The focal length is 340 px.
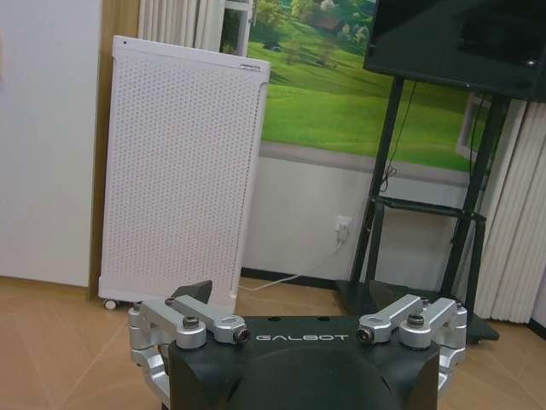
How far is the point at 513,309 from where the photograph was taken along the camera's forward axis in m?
1.824

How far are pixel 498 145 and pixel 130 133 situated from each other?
5.833 ft

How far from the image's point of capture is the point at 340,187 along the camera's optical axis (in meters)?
1.834

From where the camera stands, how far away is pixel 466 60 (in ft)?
4.803

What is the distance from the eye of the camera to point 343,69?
1.702 meters

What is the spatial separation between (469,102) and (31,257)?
2196 millimetres

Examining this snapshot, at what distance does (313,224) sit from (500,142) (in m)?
1.059

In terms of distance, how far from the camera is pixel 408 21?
1.413m

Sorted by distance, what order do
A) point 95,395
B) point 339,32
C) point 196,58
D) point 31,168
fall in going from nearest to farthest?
point 95,395
point 196,58
point 31,168
point 339,32

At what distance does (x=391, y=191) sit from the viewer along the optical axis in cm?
184.1

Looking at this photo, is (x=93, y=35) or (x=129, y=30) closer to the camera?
(x=93, y=35)

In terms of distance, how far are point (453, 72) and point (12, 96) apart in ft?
5.893

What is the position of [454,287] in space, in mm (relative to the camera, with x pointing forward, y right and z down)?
(1885, 1017, 437)

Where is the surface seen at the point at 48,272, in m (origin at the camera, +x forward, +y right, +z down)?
(1.395, -0.946, 0.259)

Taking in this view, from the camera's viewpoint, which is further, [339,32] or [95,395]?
[339,32]

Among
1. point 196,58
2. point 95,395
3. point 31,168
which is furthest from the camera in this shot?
point 31,168

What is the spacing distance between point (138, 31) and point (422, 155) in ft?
5.021

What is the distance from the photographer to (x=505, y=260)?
177.7 cm

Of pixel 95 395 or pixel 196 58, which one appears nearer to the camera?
pixel 95 395

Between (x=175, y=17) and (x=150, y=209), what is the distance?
88.3cm

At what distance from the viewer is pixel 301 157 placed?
70.70 inches

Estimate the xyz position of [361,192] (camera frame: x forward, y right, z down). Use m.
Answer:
(1.841, 0.477, -0.095)

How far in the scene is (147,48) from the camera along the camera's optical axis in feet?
3.889
